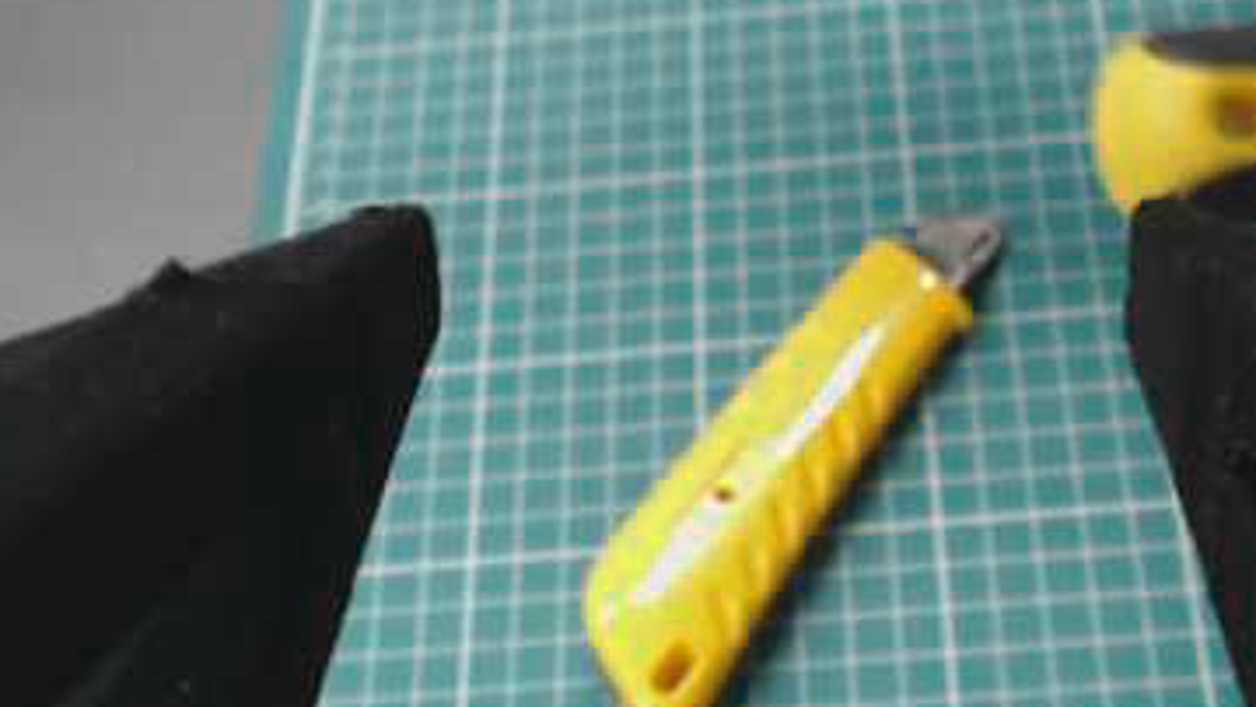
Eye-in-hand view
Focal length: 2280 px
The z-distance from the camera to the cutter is 18 inches.
